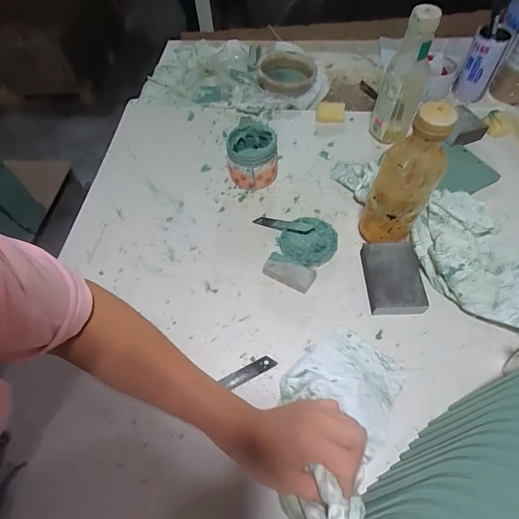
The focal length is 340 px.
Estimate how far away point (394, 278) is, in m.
0.456
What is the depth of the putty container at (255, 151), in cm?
57.8
